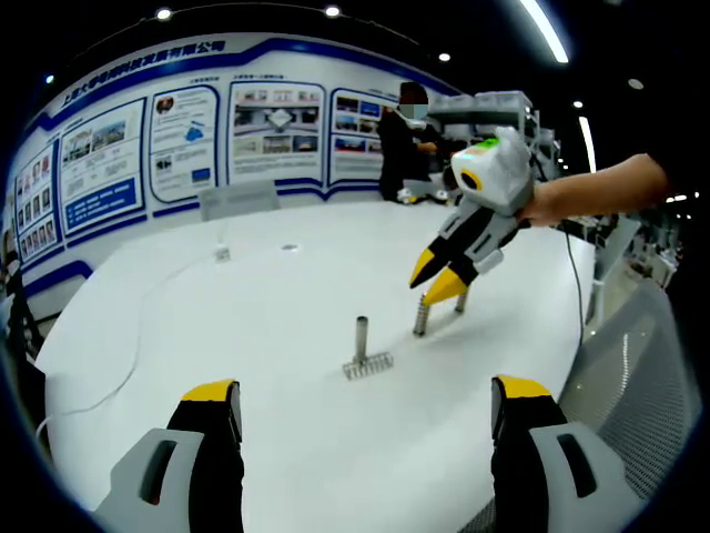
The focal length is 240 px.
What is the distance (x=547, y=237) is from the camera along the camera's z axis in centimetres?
91.0

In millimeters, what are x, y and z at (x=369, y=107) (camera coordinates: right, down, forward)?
(90, -1827, 2145)

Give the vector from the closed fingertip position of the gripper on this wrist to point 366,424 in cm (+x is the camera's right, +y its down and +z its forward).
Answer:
(0.1, 7.4, 5.8)

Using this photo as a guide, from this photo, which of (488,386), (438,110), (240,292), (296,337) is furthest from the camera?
(438,110)

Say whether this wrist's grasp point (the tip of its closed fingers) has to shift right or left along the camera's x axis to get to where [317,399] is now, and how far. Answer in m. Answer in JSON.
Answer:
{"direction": "left", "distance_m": 0.045}

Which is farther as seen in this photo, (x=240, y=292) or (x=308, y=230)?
(x=308, y=230)

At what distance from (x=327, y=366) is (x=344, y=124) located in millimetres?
2486

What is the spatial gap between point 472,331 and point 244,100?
91.98 inches

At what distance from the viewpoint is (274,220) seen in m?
0.86

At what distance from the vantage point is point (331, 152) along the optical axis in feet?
7.13

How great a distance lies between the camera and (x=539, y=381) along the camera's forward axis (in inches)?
7.77

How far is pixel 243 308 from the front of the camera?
32.3cm

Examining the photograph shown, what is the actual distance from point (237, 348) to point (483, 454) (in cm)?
28.4

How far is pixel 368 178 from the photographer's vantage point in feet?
8.28

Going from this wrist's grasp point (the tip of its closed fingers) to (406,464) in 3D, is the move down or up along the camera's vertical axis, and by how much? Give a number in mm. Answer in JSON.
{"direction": "down", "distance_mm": 93}

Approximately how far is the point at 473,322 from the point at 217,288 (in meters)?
0.43

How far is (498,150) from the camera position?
16.8 centimetres

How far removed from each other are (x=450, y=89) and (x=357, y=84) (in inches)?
66.38

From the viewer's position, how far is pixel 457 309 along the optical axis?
0.34 meters

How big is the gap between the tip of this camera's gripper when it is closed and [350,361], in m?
0.14

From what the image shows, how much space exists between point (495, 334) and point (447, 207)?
121.5 cm

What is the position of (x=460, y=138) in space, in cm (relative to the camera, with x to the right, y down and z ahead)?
(146.1, -197.2, 284.2)

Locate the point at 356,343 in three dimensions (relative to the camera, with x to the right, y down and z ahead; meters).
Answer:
(-0.005, 0.073, 0.231)

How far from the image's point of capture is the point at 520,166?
0.531 ft

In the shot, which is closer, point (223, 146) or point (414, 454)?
point (414, 454)

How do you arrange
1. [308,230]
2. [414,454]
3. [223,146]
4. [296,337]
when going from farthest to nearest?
1. [223,146]
2. [308,230]
3. [296,337]
4. [414,454]

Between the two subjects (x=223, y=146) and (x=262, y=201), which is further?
(x=223, y=146)
